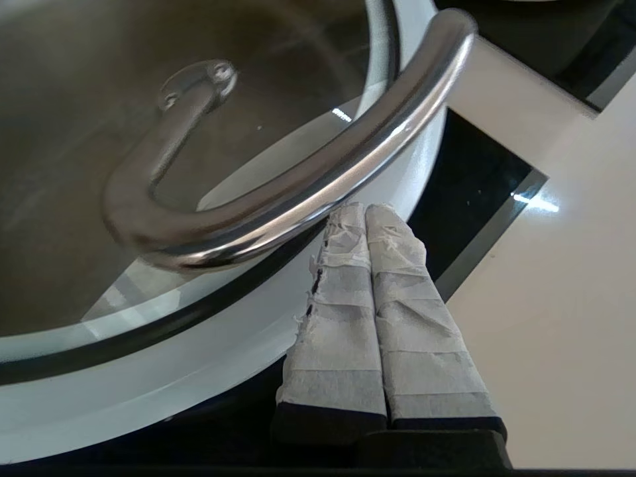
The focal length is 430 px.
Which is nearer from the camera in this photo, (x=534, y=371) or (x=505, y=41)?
(x=534, y=371)

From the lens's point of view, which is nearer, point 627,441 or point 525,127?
point 627,441

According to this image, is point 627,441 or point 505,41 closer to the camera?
point 627,441

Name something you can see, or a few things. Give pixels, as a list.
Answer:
- handle (315,192)

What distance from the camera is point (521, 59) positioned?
1.206 ft

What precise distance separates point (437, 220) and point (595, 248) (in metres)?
0.12

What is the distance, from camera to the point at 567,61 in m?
0.37

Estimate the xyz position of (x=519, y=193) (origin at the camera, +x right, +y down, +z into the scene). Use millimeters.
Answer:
(151, -34, 316)

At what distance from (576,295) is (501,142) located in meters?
0.13

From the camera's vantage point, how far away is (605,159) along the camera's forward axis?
0.33 meters

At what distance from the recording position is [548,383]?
259 mm

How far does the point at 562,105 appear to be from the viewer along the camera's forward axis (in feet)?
1.15

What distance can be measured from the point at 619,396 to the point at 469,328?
10.0 cm

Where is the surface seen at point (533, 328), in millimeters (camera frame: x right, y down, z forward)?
(141, 59, 275)

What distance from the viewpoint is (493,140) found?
33.3cm

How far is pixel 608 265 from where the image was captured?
0.974ft

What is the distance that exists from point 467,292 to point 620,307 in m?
0.11

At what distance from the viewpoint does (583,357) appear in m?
0.27
